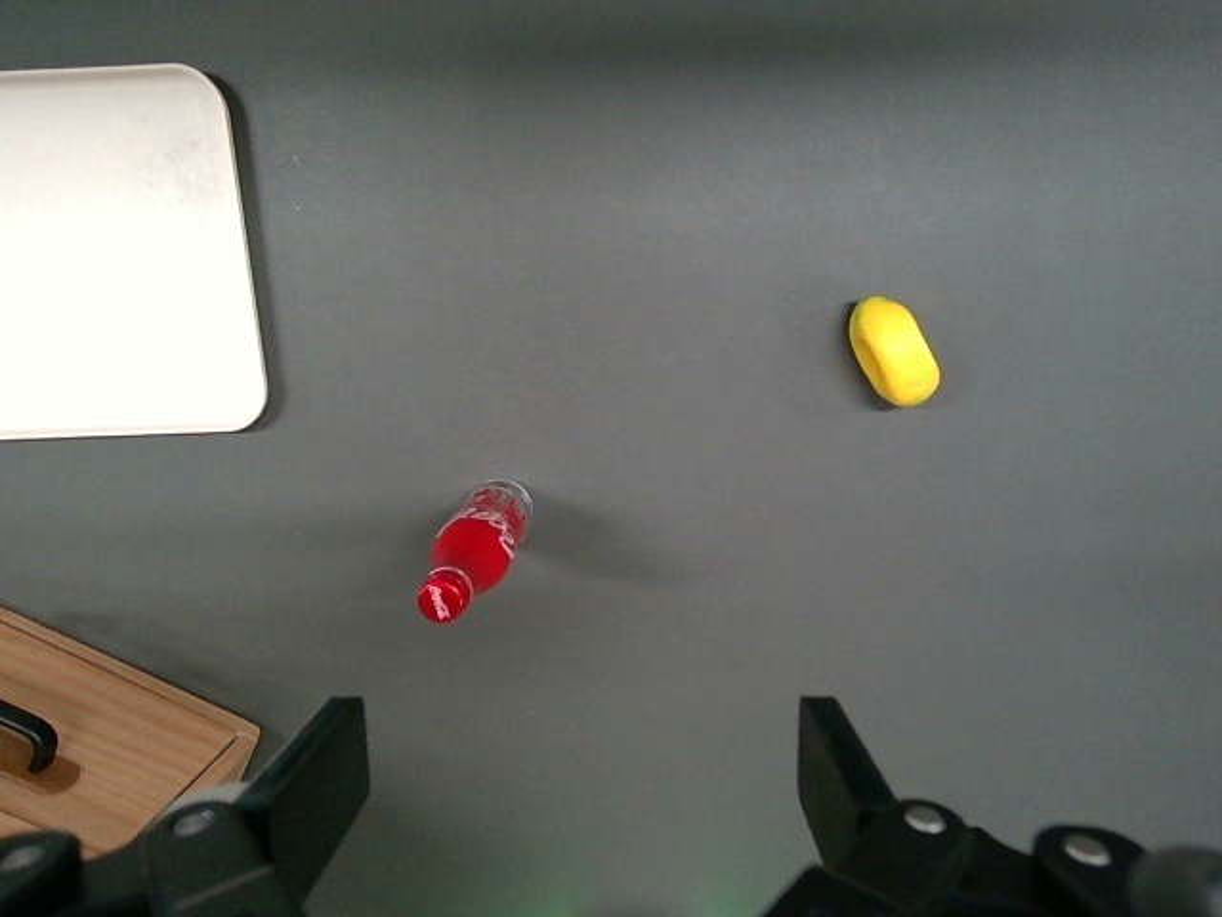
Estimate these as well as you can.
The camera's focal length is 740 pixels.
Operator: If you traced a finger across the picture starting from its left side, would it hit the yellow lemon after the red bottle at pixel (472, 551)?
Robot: Yes
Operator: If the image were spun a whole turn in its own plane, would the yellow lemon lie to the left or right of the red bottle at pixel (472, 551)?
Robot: Right
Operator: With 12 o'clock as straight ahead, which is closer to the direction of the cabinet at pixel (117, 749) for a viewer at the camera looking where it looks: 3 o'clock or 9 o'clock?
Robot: 9 o'clock
